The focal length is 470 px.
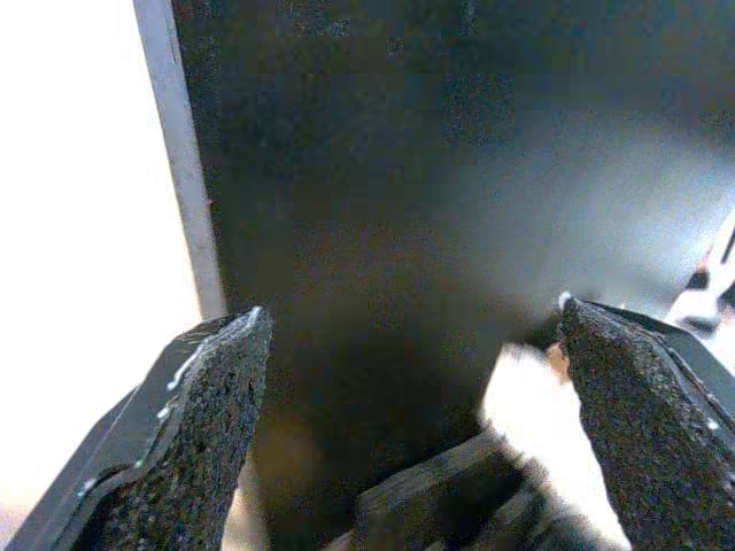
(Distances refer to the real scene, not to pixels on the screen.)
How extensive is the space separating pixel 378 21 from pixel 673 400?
0.508ft

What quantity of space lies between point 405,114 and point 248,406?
0.484 ft

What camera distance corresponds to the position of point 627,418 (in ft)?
0.258

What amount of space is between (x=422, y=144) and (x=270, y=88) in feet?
0.267

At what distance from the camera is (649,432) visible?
0.238 feet

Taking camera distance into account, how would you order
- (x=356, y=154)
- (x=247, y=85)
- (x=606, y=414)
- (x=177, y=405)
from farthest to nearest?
1. (x=356, y=154)
2. (x=247, y=85)
3. (x=606, y=414)
4. (x=177, y=405)

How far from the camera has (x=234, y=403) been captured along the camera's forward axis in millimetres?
86

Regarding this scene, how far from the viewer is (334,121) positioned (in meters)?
0.180

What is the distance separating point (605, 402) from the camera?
87 mm

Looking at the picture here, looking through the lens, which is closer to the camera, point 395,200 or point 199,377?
point 199,377

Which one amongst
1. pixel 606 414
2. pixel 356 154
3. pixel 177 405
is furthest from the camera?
pixel 356 154

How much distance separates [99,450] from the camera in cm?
6.2

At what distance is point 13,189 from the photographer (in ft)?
0.644

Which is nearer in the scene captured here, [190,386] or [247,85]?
[190,386]

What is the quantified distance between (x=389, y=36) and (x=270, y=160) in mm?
65

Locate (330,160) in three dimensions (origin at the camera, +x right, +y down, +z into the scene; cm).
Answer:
(-1.7, -4.7, 18.8)

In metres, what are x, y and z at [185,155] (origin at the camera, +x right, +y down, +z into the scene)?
(-0.062, -0.040, 0.153)

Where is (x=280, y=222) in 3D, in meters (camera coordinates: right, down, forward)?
(-0.037, -0.022, 0.189)

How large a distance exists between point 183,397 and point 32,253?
0.662ft

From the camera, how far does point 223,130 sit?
154 mm

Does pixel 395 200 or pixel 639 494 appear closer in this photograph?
pixel 639 494

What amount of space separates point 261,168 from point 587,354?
12.7 centimetres

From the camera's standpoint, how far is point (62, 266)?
0.751 feet
